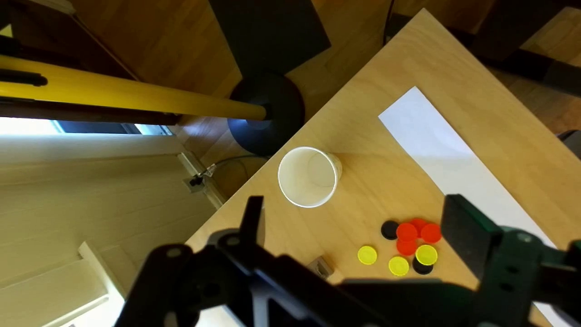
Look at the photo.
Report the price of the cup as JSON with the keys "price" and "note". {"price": null, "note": "The price can't be told from the photo."}
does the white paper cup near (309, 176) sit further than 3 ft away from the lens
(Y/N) N.
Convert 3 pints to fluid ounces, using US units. Three US pints equal 48 US fluid ounces.
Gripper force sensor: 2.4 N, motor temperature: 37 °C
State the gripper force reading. The gripper force reading is 2.4 N.
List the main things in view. Wooden table, cup, small colored discs, white strip, yellow pole, black gripper
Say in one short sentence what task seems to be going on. The robot seems to be picking up or sorting small items on a table.
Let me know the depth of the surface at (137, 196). 4.0 ft.
